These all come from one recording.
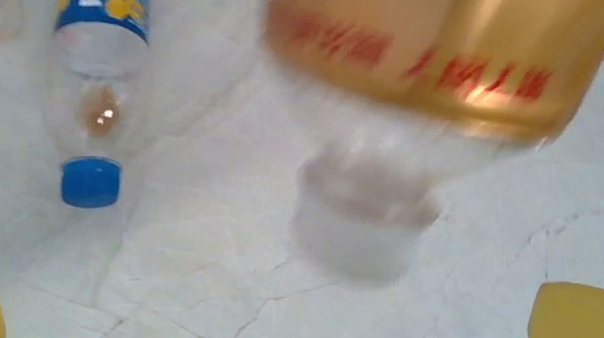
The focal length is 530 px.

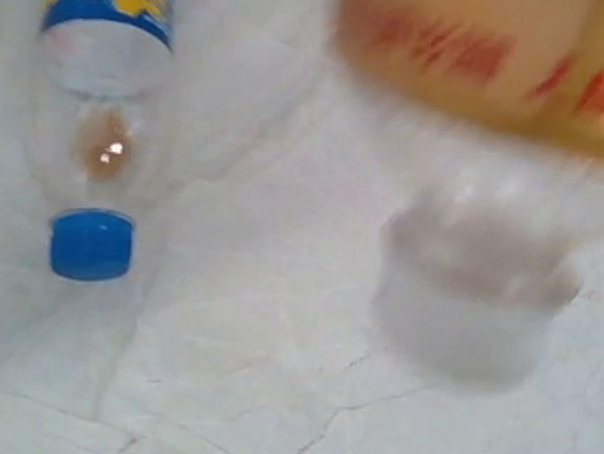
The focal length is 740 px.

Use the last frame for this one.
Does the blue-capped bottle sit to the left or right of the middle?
left
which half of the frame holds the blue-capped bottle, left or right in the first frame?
left
